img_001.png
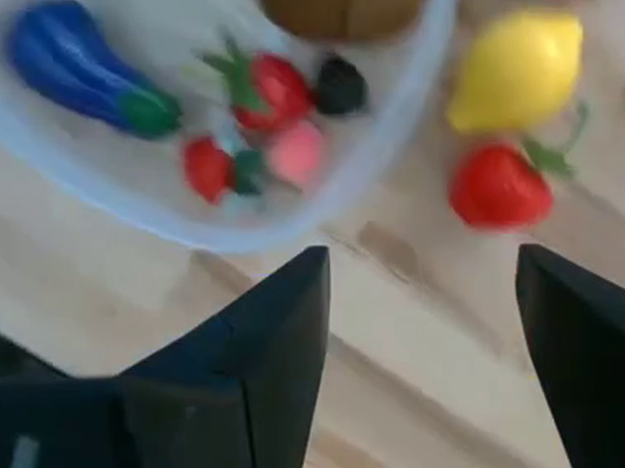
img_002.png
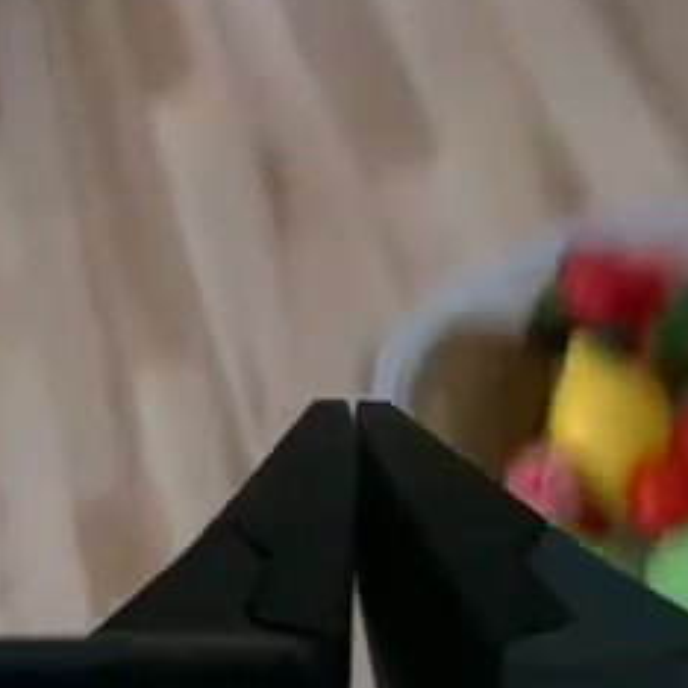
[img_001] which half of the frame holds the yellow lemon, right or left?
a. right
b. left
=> a.
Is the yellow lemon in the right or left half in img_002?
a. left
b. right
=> b.
